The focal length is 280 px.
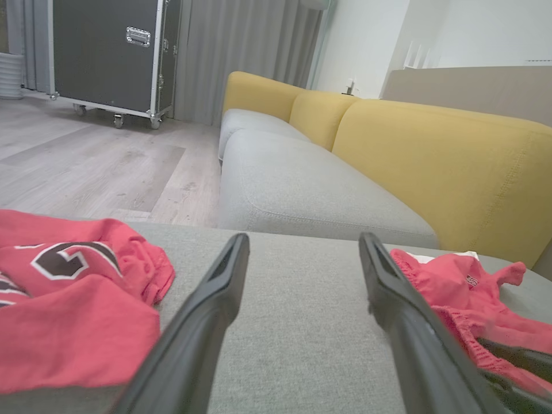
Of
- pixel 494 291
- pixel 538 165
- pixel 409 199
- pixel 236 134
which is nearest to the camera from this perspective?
pixel 494 291

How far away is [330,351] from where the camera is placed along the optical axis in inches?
8.90

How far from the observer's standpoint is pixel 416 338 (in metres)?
0.064

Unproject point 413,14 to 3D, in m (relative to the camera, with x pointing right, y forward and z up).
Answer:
(0.825, 1.634, 1.159)

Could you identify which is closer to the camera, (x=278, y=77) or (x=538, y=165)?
(x=538, y=165)

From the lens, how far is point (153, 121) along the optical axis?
248.2 cm

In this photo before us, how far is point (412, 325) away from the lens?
67 millimetres

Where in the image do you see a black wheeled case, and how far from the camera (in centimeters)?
(107,52), 210.8 centimeters

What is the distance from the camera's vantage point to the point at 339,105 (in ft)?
5.476

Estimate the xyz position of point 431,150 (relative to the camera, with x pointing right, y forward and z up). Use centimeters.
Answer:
(50.8, 88.0, 18.6)

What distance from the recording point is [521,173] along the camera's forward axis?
62.5cm

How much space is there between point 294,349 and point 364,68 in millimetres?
2242

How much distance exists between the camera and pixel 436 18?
1659mm

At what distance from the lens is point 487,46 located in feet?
4.428

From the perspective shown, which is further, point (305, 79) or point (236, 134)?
point (305, 79)

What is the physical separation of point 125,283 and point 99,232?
0.283 feet

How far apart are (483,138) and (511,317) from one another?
62.2 cm

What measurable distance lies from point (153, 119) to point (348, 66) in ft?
5.421
